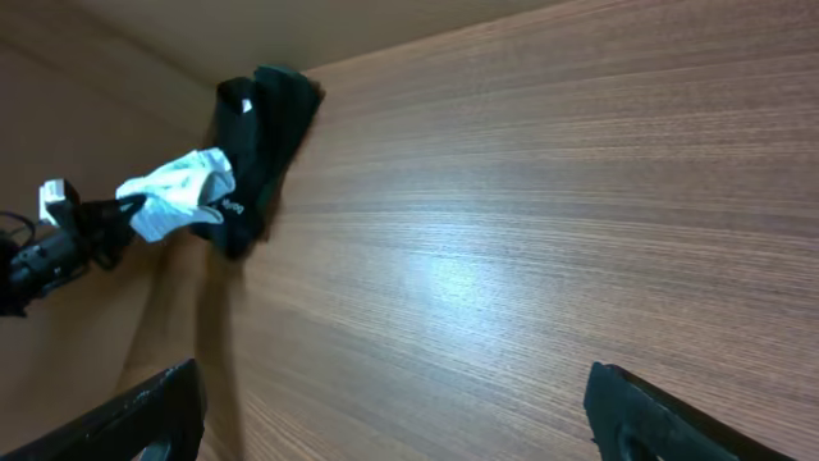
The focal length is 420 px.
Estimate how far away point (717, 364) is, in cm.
26.6
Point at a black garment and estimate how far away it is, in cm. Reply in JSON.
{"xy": [260, 133], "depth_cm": 62.2}
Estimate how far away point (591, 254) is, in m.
0.334
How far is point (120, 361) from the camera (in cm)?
79.7
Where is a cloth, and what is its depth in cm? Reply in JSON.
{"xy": [192, 181], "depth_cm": 58.4}
